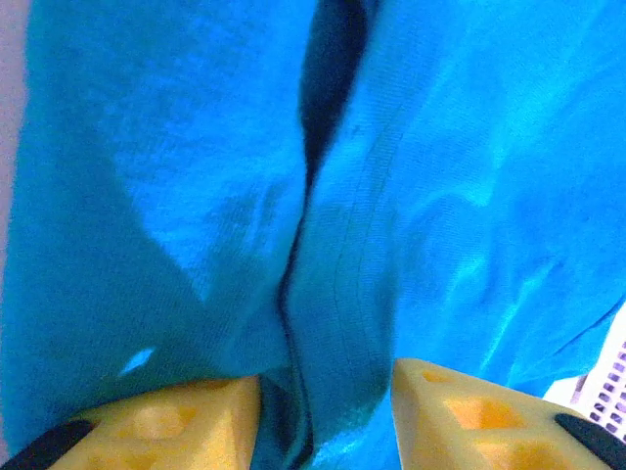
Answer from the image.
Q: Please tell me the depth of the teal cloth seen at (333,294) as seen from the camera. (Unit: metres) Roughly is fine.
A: 0.09 metres
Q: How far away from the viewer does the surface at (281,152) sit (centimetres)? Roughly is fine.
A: 7 centimetres
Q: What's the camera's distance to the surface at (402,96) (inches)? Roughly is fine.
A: 3 inches
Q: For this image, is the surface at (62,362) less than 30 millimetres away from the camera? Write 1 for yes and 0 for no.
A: 0
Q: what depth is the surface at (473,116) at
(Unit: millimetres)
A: 95 millimetres
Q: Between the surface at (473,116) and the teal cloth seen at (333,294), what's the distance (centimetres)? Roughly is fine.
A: 6 centimetres
